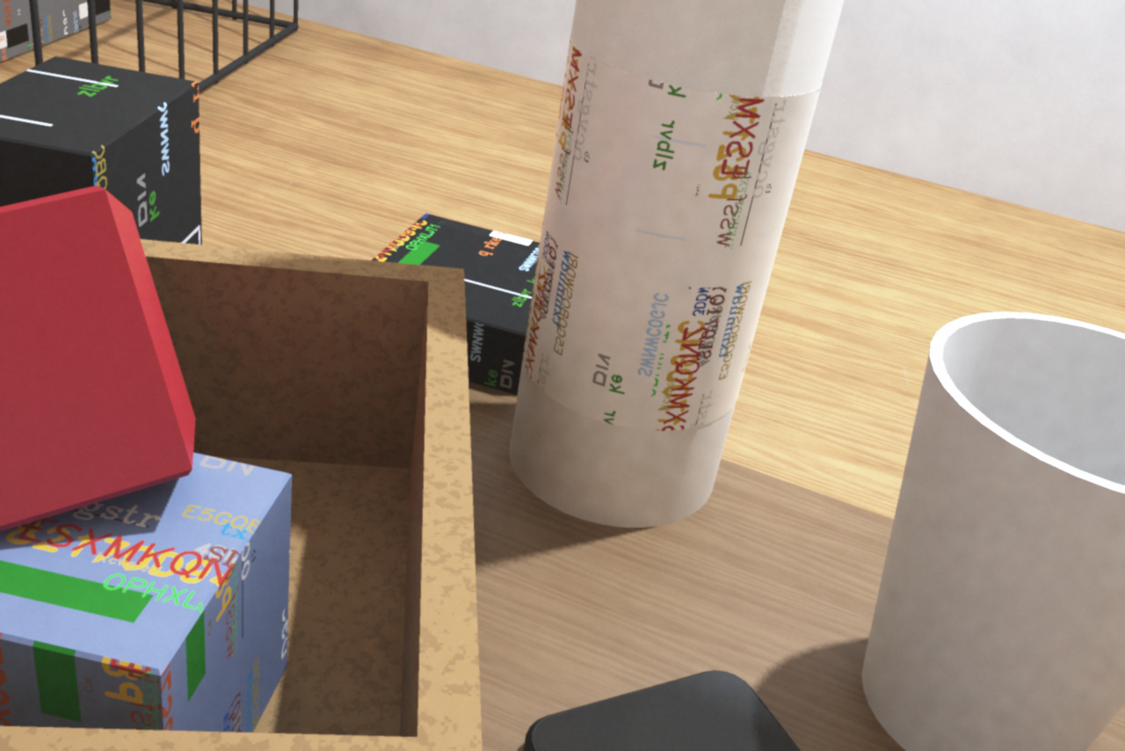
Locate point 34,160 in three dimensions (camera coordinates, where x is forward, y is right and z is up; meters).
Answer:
(0.368, -0.175, 0.071)

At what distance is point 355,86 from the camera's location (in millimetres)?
744

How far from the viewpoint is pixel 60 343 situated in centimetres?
22.5

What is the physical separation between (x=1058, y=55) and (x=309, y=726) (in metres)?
0.62

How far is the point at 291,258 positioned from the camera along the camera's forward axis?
34.4 centimetres

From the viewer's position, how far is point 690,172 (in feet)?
1.02

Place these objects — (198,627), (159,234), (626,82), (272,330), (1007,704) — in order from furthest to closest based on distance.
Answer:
(159,234)
(272,330)
(626,82)
(1007,704)
(198,627)

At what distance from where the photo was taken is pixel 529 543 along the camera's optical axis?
1.183ft

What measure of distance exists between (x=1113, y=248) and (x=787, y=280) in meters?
0.26

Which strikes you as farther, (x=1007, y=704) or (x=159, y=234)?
(x=159, y=234)

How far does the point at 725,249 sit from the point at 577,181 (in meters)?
0.05

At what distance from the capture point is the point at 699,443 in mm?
367

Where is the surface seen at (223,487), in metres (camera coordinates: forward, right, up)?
(0.254, -0.078, -0.026)

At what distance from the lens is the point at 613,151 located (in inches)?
12.40

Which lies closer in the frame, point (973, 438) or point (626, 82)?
point (973, 438)

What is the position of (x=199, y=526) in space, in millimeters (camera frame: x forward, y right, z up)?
(242, -79, -33)

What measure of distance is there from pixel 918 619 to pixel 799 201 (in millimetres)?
429

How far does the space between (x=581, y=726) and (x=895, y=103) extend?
1.862 feet

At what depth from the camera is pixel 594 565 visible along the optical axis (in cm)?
35.6

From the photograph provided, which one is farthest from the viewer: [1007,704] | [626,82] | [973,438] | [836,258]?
[836,258]

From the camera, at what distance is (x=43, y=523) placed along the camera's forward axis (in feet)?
0.77

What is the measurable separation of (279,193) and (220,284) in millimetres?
249
